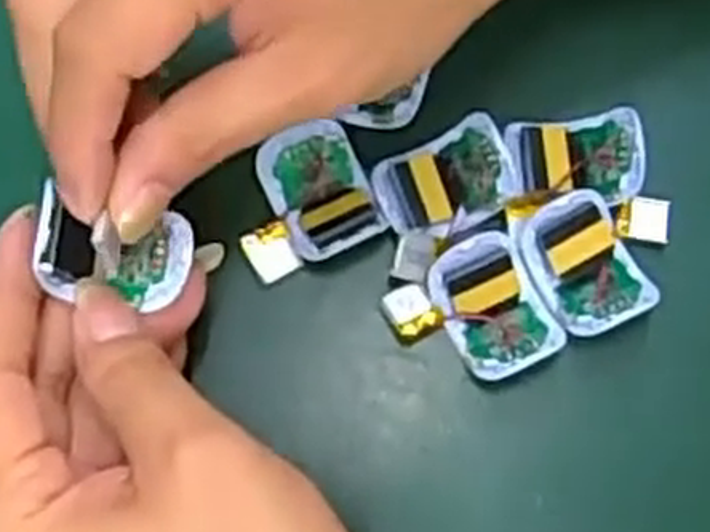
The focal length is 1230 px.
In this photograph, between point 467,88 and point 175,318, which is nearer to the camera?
point 175,318

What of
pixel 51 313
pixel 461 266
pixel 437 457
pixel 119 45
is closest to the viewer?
pixel 119 45

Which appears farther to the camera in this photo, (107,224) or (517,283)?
(517,283)

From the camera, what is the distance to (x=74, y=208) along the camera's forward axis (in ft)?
1.011

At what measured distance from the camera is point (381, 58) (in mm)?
314

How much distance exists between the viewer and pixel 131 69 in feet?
0.948

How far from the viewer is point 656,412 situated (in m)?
0.413

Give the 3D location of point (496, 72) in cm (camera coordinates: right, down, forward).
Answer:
(4.6, -6.3, 40.2)

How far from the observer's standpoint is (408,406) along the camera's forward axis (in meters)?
0.414

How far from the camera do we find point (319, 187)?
0.387 metres

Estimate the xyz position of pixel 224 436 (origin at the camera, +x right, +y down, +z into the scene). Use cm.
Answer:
(-3.0, 3.9, 27.9)

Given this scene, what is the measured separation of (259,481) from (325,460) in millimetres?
132

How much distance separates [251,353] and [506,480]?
0.095 m

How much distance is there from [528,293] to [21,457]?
0.545 feet

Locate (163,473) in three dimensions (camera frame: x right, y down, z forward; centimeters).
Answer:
(-4.2, 4.6, 27.3)

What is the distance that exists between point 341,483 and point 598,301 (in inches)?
4.11

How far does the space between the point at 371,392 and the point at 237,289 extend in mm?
57

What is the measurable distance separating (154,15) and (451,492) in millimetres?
197

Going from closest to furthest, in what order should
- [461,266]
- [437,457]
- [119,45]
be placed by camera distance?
1. [119,45]
2. [461,266]
3. [437,457]

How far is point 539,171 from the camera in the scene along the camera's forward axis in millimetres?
385

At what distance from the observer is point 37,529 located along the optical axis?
0.873 ft

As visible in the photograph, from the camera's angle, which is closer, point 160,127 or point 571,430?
point 160,127

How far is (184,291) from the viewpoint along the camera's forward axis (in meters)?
0.334
